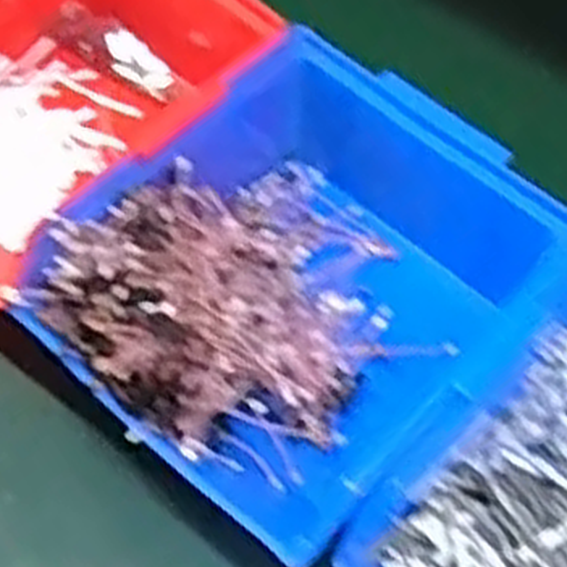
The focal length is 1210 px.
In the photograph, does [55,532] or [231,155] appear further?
[231,155]

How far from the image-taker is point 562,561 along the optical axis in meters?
0.360

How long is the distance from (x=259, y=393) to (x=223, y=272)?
4.0 cm

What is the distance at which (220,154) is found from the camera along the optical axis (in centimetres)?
44.2

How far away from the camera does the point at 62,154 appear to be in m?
0.443

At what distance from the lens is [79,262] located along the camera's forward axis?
0.362 meters

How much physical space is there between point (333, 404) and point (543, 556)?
3.15 inches

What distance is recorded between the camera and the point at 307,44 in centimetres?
39.3

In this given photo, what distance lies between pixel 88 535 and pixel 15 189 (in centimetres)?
12.7

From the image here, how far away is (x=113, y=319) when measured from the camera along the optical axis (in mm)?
359

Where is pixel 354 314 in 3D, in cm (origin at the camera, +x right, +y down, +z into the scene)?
(2.4, 1.0, 41.3)

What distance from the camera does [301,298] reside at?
41.0 centimetres

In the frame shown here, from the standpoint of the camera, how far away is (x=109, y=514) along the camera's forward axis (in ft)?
1.284

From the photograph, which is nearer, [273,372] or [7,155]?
[273,372]

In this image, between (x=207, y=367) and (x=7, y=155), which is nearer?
(x=207, y=367)

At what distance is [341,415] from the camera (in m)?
0.395

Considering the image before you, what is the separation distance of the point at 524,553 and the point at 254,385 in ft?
0.303

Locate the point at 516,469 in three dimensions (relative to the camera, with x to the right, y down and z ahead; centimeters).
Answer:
(7.0, 5.6, 37.3)

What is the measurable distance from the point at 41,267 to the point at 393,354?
12.2 cm

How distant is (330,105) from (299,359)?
0.100m

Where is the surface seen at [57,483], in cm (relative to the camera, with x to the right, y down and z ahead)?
(-7.3, 6.4, 39.3)
